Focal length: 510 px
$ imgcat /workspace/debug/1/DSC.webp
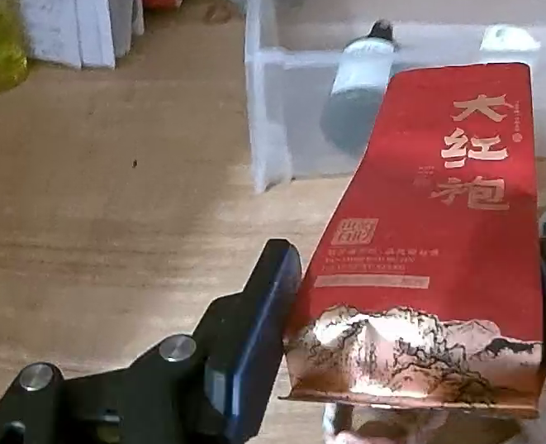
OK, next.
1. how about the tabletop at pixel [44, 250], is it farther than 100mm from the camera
yes
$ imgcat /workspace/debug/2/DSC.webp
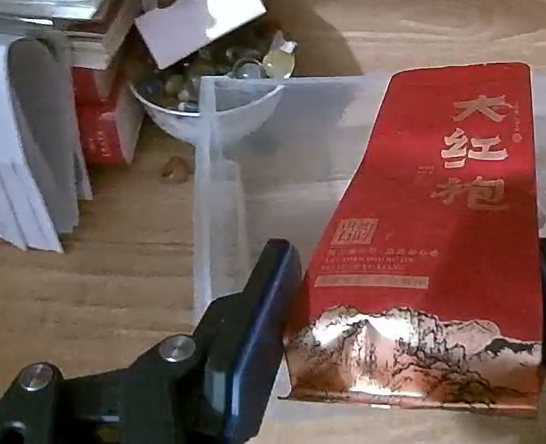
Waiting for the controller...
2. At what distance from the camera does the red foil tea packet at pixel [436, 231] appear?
approx. 115mm
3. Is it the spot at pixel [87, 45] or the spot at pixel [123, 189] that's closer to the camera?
the spot at pixel [87, 45]
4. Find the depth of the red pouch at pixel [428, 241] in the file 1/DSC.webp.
approx. 113mm
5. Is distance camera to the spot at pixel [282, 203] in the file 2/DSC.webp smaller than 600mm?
yes
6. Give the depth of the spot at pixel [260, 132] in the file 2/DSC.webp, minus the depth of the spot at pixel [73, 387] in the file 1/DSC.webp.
198mm
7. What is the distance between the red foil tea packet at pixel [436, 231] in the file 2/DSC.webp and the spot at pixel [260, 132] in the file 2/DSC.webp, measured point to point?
approx. 184mm
